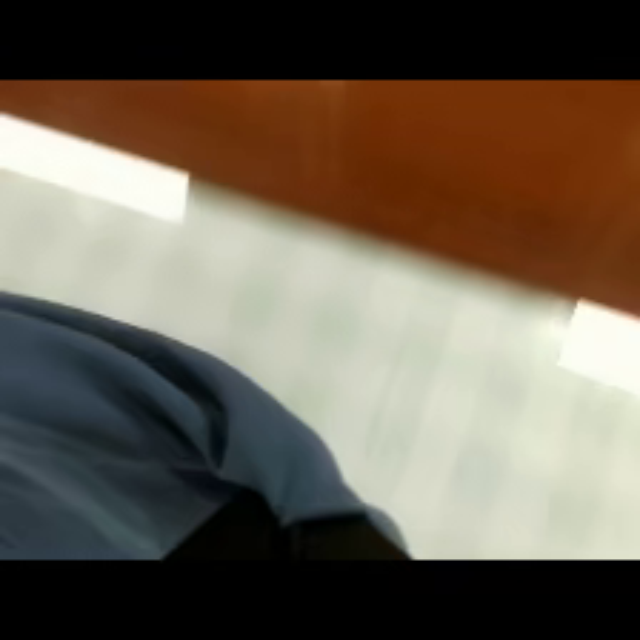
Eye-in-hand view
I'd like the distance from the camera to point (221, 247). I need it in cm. 61.2 cm.
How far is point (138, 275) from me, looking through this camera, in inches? 24.0 in.
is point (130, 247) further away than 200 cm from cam No.
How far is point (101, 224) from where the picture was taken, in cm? 63.0 cm.
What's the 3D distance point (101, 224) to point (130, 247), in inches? 1.6 in.
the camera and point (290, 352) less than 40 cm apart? No.
